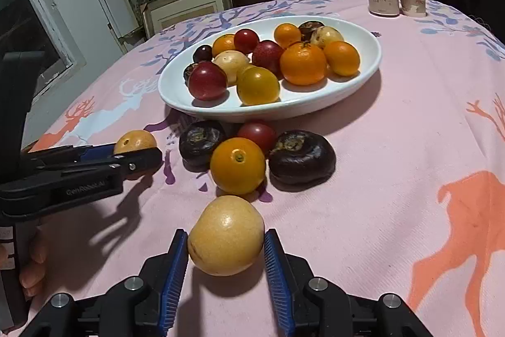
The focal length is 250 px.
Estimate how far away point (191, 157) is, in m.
0.199
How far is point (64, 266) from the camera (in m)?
0.176
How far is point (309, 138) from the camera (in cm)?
16.3
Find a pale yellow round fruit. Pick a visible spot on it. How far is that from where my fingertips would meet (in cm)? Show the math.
Where the fingertips would meet: pixel (229, 242), depth ≈ 12.9 cm
Pale yellow round fruit: pixel (225, 236), depth ≈ 11.0 cm
Forward = object depth − fingertip depth = 11.0 − 12.9 = -1.9 cm
Right of the fingertips ≈ -0.2 cm
Down from the fingertips ≈ -0.8 cm
Distance = √(forward² + right² + down²) = √((-1.9)² + (-0.2)² + (-0.8)²) = 2.1 cm
